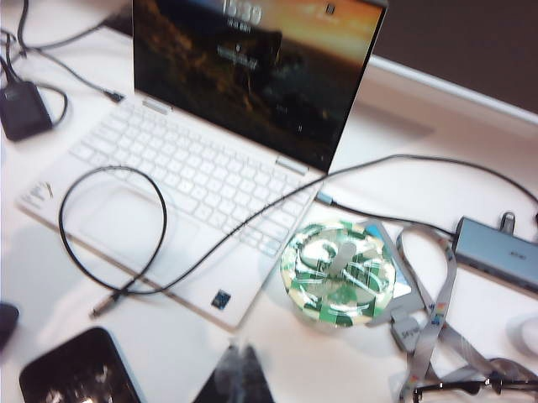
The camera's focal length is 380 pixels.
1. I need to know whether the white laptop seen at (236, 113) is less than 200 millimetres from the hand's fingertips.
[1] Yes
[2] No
[2] No
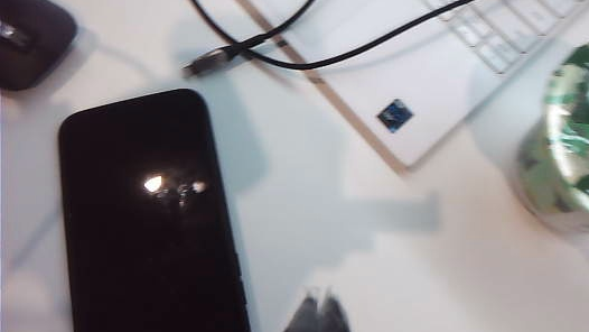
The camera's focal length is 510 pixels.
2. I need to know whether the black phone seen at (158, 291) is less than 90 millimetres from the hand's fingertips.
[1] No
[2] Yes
[1] No
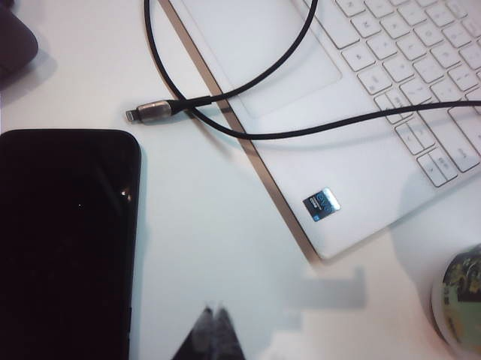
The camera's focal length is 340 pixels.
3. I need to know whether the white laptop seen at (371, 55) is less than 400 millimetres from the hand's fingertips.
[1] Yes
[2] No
[1] Yes
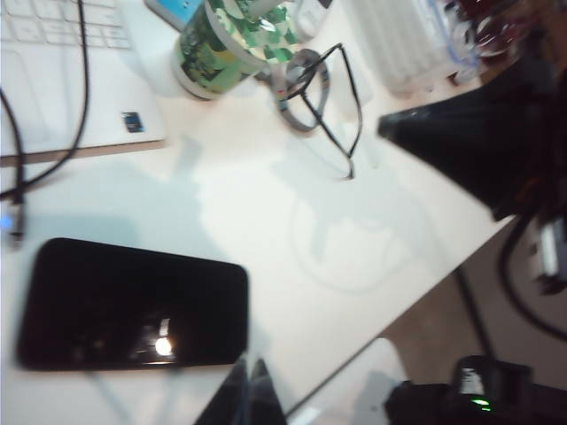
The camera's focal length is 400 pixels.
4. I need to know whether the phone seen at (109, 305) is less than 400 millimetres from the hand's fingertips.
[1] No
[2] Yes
[2] Yes
